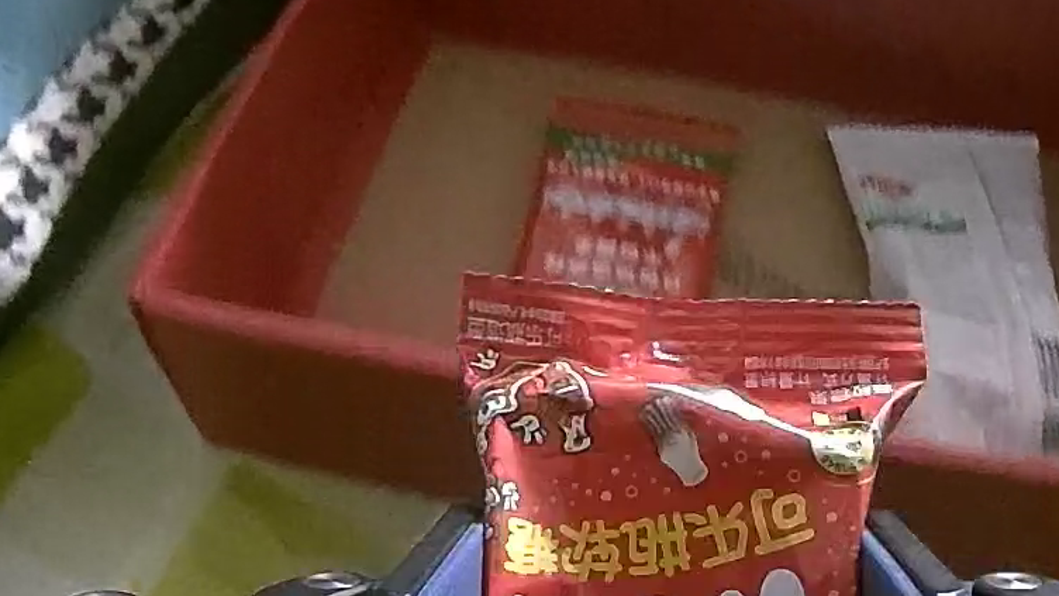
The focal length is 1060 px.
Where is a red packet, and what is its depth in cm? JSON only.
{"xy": [630, 195], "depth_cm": 31.7}
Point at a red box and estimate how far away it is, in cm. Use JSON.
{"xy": [372, 162], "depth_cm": 32.3}
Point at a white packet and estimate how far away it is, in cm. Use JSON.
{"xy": [951, 226], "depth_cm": 31.2}
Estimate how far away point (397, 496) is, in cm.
26.4
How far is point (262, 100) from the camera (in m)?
0.256
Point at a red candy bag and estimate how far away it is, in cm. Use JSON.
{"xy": [678, 455], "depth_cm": 14.4}
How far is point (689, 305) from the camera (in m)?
0.158
